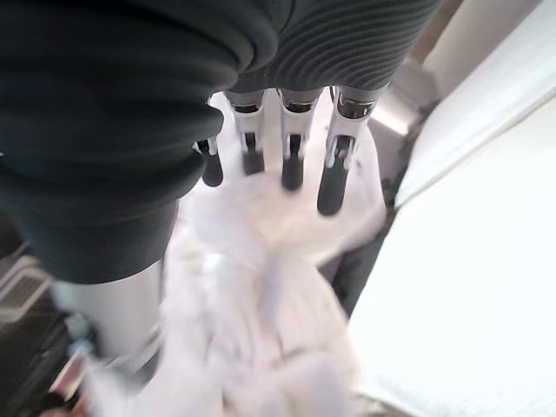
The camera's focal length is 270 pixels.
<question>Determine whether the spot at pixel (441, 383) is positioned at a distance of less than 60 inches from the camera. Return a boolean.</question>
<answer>true</answer>
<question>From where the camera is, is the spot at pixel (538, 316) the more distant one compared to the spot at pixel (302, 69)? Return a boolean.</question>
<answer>true</answer>
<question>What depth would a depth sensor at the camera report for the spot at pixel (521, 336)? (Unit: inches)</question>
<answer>~19.5 inches</answer>
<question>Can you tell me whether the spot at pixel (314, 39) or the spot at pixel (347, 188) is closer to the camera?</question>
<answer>the spot at pixel (314, 39)</answer>
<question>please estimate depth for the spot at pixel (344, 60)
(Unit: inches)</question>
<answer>~3.1 inches</answer>
